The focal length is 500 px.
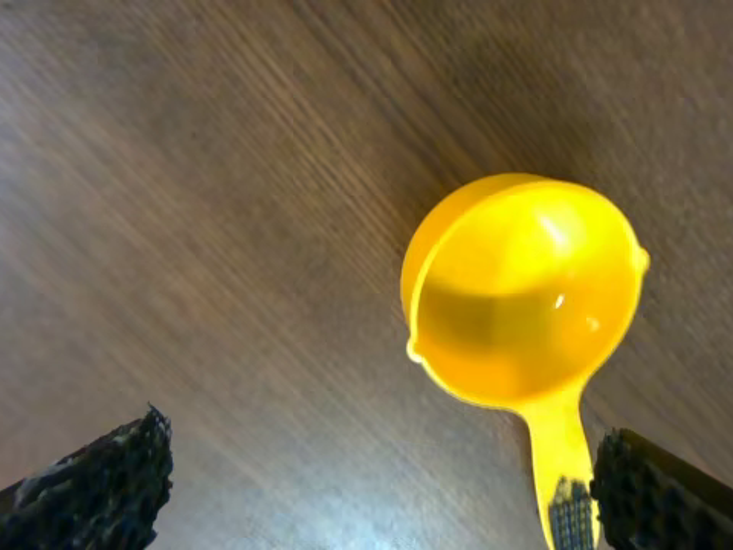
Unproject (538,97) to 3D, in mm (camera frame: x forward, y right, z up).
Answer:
(148, 52, 54)

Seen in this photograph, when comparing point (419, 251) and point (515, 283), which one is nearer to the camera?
point (419, 251)

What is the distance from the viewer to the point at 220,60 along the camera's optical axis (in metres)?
0.139

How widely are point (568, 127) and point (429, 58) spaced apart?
4.8 cm

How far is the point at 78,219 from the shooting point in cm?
14.5

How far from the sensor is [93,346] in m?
0.153

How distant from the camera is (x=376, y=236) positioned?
15.3 centimetres

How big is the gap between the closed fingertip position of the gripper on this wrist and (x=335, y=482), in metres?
0.085

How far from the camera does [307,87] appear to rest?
14.2cm

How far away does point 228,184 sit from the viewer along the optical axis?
0.480 feet

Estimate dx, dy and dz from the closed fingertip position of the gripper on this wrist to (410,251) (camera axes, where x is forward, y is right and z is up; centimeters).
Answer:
(4.3, 0.8, 4.0)

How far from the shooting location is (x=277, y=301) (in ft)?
0.509

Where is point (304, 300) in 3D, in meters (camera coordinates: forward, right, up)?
(0.156, -0.019, -0.008)

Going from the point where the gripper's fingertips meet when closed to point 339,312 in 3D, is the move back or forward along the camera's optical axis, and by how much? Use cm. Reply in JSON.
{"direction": "forward", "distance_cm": 6.2}

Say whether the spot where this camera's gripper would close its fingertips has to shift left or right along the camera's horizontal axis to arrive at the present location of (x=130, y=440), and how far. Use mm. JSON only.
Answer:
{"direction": "left", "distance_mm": 43}

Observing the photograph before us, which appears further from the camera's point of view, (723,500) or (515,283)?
(515,283)

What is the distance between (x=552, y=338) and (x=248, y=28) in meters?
0.125

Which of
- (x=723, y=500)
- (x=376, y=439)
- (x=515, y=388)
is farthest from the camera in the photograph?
(x=376, y=439)

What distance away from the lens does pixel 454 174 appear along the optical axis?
15.1 cm

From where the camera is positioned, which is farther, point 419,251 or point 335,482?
point 335,482

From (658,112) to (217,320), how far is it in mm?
154

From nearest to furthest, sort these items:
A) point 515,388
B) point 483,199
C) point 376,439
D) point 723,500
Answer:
point 723,500 < point 483,199 < point 515,388 < point 376,439

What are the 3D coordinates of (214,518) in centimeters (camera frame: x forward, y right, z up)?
(16.9, -5.1, -8.2)

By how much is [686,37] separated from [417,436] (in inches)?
6.10

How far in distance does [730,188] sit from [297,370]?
0.517 feet

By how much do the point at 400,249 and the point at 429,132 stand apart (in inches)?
1.44

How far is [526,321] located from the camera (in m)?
0.155
